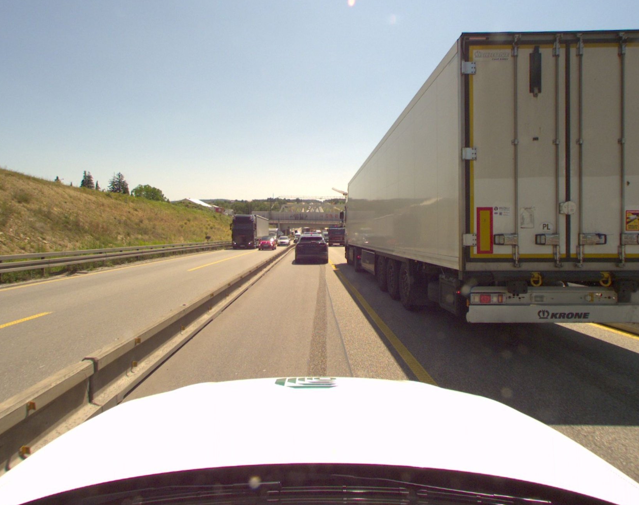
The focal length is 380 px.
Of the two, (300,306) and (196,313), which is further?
(300,306)

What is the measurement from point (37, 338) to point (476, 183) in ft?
21.3

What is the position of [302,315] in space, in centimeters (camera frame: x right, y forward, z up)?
(-33, 724, -118)

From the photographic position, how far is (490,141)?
3892mm

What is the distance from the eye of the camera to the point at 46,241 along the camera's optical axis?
20.6 m

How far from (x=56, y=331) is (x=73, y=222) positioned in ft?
76.1

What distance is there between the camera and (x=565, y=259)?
4306 mm

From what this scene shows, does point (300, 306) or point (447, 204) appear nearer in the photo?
point (447, 204)

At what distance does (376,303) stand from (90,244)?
20918mm

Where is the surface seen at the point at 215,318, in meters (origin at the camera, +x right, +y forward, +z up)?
(-1.91, 6.91, -1.20)

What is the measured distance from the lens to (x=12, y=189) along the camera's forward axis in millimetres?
23864

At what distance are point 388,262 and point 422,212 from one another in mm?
3594

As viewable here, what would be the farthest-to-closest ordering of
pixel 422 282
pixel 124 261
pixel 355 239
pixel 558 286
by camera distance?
pixel 124 261, pixel 355 239, pixel 422 282, pixel 558 286

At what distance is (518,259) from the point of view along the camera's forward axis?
4268mm

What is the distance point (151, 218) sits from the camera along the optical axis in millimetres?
40712

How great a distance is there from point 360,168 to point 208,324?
29.4 feet

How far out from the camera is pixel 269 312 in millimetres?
7538

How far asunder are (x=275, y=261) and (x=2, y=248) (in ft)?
42.8

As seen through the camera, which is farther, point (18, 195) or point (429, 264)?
point (18, 195)

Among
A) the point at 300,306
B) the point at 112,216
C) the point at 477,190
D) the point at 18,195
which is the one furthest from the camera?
the point at 112,216

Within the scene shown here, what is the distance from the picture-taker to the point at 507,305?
440 cm

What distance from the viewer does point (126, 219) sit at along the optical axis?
1307 inches

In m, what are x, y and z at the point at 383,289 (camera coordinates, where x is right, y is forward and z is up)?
(1.67, 10.01, -0.93)
